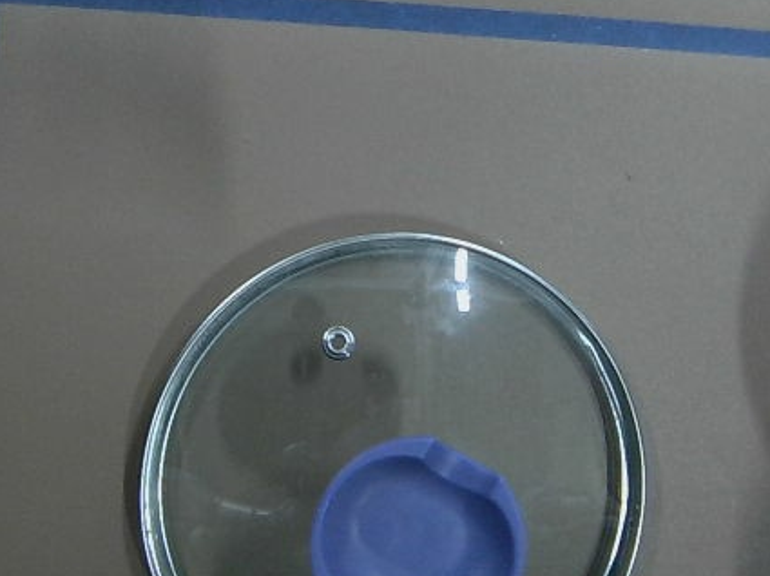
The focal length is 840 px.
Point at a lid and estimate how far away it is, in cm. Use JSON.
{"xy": [363, 343], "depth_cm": 29.3}
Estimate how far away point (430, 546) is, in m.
0.25
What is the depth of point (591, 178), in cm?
30.2
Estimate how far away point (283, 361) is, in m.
0.29
